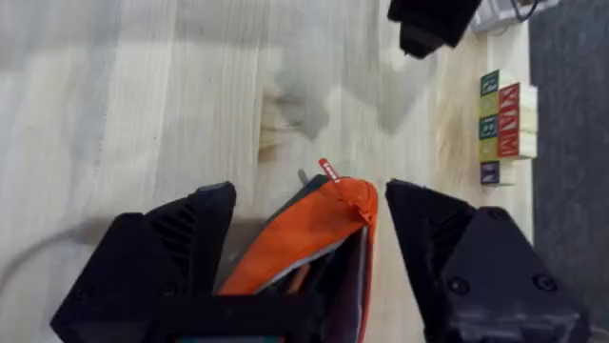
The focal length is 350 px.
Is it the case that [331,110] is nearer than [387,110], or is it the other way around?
[331,110]

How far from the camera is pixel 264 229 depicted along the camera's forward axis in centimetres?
31.3

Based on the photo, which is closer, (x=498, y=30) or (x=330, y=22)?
(x=330, y=22)

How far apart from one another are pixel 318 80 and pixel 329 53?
0.036 metres

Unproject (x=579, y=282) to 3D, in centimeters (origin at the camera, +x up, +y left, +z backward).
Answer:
(-63.2, -146.8, -188.7)

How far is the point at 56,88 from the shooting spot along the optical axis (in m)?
0.291

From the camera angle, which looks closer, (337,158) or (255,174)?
(255,174)

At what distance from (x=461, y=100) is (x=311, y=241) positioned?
318 mm

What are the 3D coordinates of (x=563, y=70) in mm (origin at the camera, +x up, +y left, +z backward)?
(559, -1481, -2017)

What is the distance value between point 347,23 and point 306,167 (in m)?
0.180

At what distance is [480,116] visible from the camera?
0.474 m

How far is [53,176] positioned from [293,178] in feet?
0.683

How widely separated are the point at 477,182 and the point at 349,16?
26.9 cm

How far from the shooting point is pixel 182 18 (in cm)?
33.7

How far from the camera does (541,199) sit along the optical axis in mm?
1845

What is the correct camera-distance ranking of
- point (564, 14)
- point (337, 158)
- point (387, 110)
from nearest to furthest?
1. point (337, 158)
2. point (387, 110)
3. point (564, 14)

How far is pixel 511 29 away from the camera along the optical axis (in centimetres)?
51.9

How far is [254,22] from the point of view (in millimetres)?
364

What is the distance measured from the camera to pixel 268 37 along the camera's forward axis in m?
0.369

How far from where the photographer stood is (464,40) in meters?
0.479

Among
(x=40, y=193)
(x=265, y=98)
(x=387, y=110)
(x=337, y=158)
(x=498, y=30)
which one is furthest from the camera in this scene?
(x=498, y=30)

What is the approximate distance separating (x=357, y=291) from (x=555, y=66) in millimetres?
2309

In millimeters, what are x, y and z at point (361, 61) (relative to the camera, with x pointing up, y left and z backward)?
(124, -62, -410)
